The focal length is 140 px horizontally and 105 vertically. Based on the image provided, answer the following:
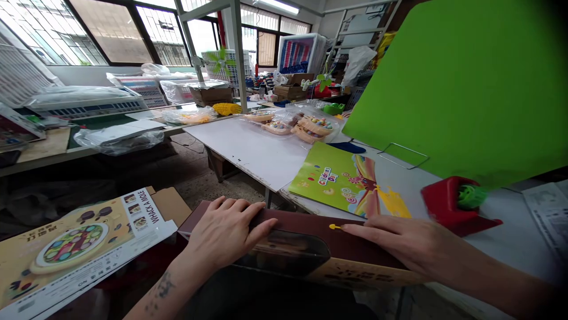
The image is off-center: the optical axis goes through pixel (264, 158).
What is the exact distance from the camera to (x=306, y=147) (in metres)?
0.682

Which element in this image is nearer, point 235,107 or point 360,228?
point 360,228

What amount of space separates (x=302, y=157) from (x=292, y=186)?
0.229m

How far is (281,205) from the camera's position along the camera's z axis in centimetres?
107.9

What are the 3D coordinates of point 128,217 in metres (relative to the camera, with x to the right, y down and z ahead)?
(-0.553, 0.317, 0.562)

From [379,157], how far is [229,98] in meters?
1.342

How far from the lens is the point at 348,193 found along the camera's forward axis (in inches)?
17.92

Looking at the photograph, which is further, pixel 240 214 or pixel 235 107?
pixel 235 107

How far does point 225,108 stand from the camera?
1062 millimetres

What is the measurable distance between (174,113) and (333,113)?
1.232 meters

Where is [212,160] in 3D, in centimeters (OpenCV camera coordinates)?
(-42.1, 1.9, 112.8)

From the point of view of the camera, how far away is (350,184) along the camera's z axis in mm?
489

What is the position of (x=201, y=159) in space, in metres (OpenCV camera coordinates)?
(-0.756, 0.007, 1.674)

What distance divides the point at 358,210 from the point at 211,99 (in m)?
1.394

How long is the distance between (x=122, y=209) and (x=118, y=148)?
16.11 inches

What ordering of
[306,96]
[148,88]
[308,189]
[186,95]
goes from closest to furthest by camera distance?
[308,189] < [306,96] < [186,95] < [148,88]

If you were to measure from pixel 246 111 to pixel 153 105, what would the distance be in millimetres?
3078

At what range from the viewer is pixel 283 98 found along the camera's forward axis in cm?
144.3

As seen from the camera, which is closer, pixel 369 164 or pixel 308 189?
pixel 308 189

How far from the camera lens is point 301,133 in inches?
28.29

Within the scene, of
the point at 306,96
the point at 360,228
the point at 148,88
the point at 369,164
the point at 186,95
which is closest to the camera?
the point at 360,228

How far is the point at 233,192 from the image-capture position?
4.134ft

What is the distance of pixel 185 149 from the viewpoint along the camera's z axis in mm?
1904
